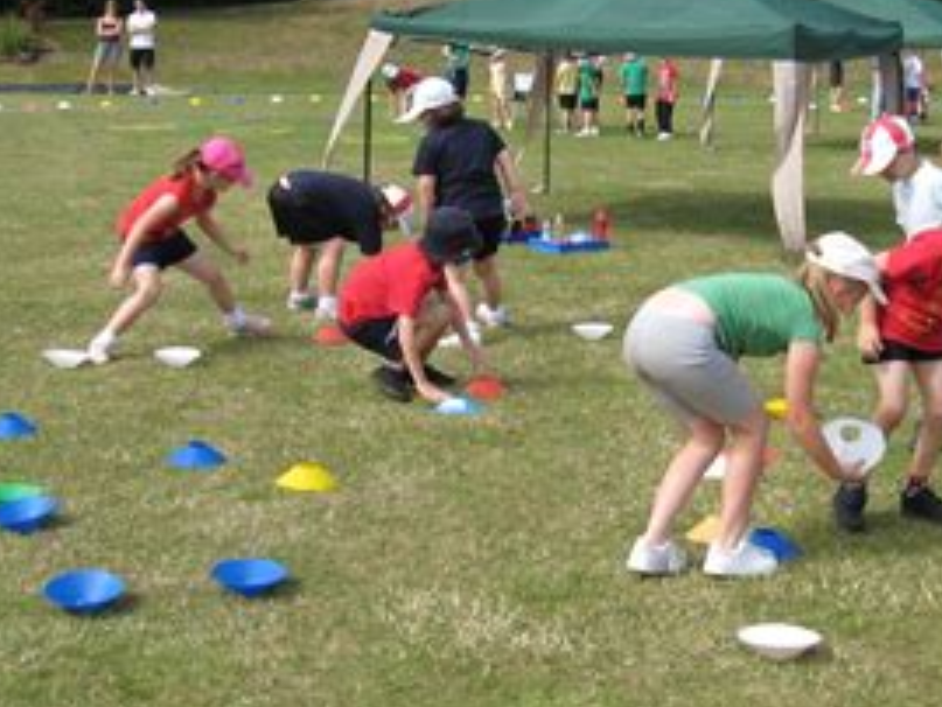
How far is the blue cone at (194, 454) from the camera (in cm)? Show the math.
Edge pixels: (168, 457), (226, 457)
True size ≈ 25.6 cm
Size in pixels = 226 - 168 = 58 px
Focal length ≈ 1650 px
Distance from the camera = focal length · true size / size in pixels = 1650 · 25.6 / 58 = 728.3 cm
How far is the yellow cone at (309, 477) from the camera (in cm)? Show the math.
Edge pixels: (275, 481), (336, 481)
True size ≈ 26.0 cm
Size in pixels = 336 - 275 = 61 px
Distance from the camera = focal length · true size / size in pixels = 1650 · 26.0 / 61 = 703.3 cm
